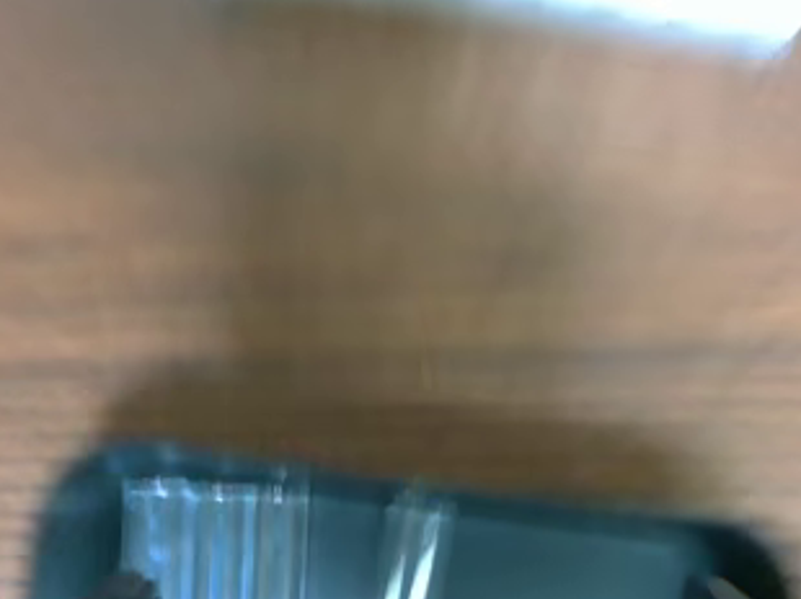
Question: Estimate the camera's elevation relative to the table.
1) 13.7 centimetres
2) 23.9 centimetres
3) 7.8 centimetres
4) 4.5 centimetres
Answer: 2

